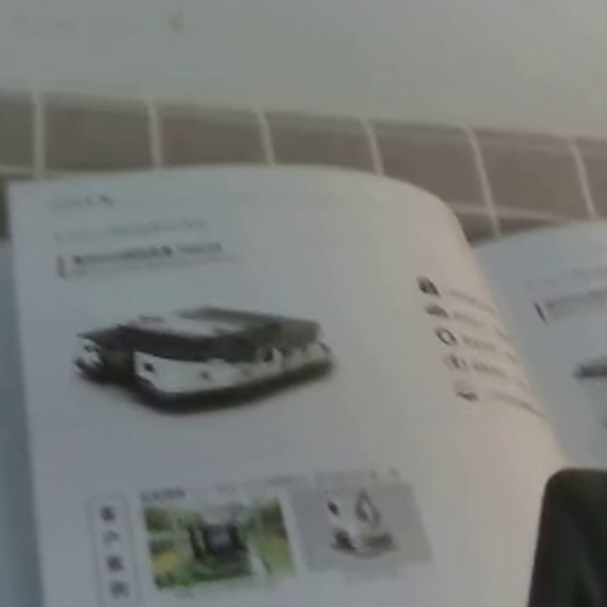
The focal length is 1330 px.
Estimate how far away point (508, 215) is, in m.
0.562
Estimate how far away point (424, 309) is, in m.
0.487
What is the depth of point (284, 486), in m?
0.421
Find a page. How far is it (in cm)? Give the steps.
Pixel: (295, 455)
Edge pixels: (32, 456), (559, 456)
Size in pixels = 559 - 32 = 527 px
Actual size ≈ 18.0 cm
Depth = focal length * actual size / size in pixels = 1330 * 18.0 / 527 = 45.4 cm
